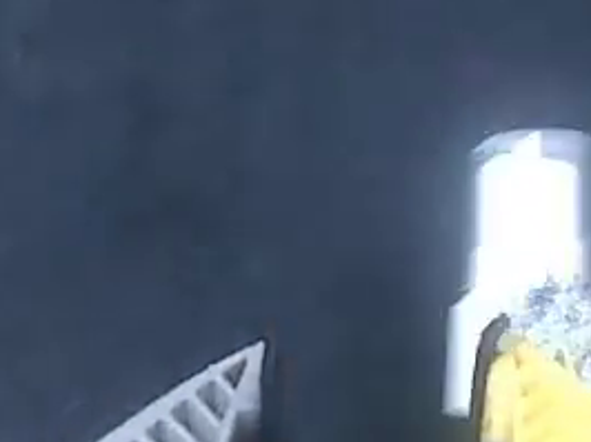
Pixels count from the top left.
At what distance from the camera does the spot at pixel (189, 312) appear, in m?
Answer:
0.163
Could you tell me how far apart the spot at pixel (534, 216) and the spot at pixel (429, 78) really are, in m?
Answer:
0.030
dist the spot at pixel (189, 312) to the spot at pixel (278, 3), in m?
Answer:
0.052
